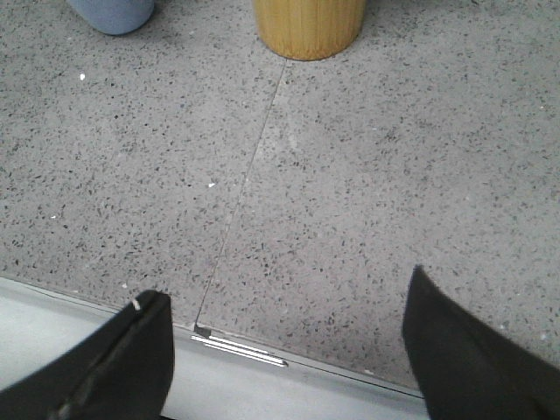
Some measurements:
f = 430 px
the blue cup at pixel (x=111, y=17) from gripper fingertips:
28.7 cm.
